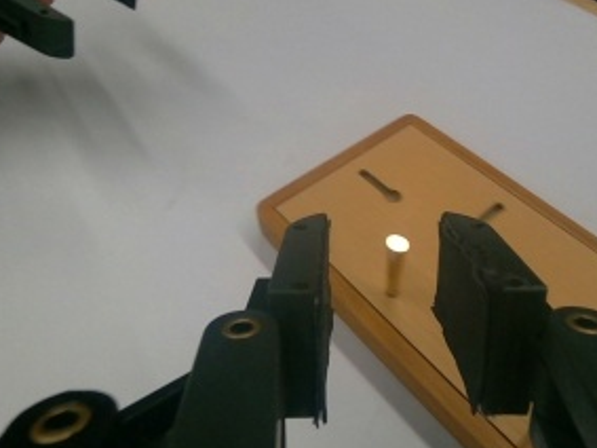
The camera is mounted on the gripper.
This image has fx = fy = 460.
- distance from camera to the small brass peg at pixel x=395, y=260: 193 millimetres
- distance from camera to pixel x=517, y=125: 301 millimetres
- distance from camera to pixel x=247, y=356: 64 millimetres
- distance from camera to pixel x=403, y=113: 314 millimetres
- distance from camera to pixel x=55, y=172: 297 millimetres
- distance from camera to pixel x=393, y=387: 204 millimetres
